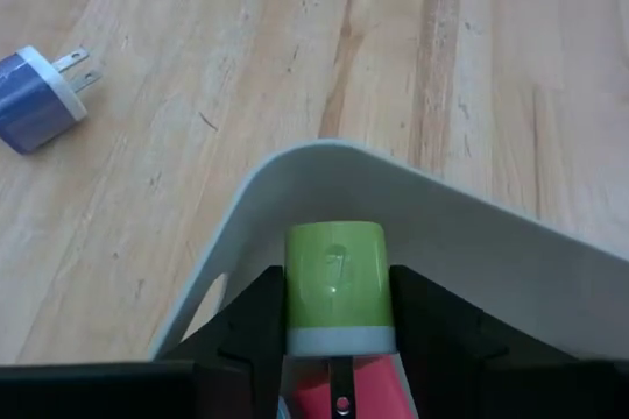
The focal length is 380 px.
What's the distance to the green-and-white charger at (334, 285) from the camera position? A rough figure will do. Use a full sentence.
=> In camera coordinates, the green-and-white charger at (334, 285) has a depth of 9 centimetres.
